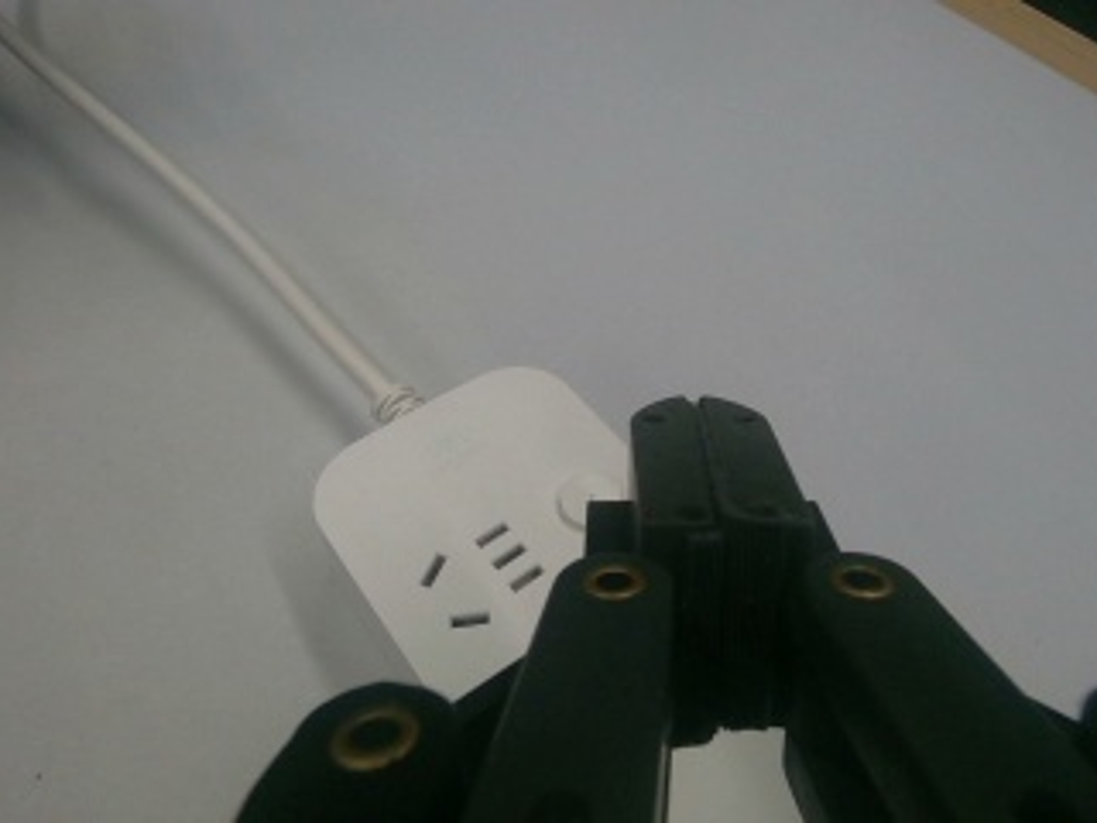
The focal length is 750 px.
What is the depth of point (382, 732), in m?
0.059
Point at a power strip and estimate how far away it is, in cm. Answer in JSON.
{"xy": [454, 495], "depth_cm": 16.5}
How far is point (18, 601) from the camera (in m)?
0.174
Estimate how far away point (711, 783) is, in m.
0.157
